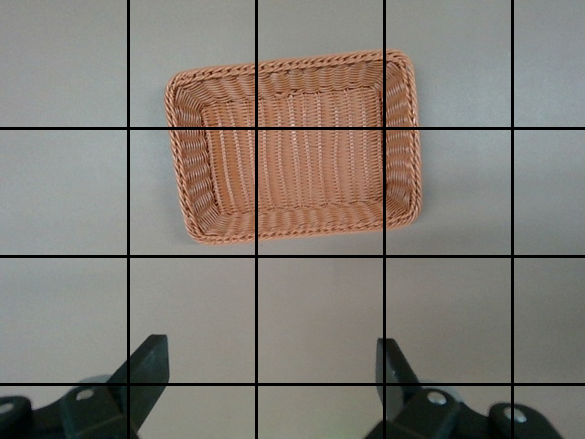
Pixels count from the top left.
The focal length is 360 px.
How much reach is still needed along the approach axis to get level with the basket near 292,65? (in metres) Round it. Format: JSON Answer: {"value_m": 0.34}
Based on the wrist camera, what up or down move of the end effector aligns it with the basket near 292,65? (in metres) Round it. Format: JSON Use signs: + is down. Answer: {"down_m": -0.25}
